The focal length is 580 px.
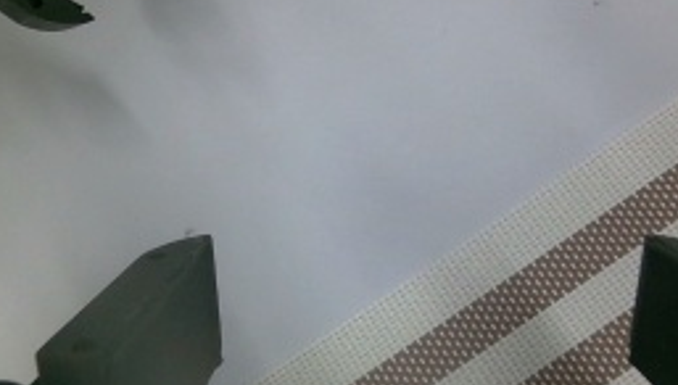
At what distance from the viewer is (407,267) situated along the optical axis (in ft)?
0.492

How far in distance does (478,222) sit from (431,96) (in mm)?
39

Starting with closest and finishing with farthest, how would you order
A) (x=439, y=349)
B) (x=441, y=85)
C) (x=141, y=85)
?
(x=439, y=349) < (x=441, y=85) < (x=141, y=85)

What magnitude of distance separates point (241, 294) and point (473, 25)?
10.1 cm

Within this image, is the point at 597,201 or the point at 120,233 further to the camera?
the point at 120,233

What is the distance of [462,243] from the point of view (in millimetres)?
148

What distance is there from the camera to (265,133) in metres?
0.170

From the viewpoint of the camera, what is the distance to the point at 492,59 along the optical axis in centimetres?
16.2

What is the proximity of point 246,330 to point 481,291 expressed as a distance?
2.49 inches

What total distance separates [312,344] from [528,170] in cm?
7.4

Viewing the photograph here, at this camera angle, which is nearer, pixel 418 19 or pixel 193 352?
pixel 193 352

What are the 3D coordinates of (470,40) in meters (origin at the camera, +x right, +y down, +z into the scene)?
(0.038, -0.043, 0.165)

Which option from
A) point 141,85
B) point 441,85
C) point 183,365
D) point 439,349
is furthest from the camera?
point 141,85

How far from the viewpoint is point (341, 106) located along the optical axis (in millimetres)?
167

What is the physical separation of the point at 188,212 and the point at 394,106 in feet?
0.216

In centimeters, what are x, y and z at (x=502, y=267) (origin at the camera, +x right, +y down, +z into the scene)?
(4.2, 1.9, 14.5)

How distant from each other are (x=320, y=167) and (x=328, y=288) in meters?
0.034

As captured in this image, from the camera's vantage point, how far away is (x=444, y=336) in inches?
5.62

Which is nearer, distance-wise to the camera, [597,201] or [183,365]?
[183,365]

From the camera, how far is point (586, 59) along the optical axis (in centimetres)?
15.6

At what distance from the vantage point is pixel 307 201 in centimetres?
16.1

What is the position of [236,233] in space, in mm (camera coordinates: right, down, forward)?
(-28, 12, 163)

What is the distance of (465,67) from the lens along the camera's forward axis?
0.163 m
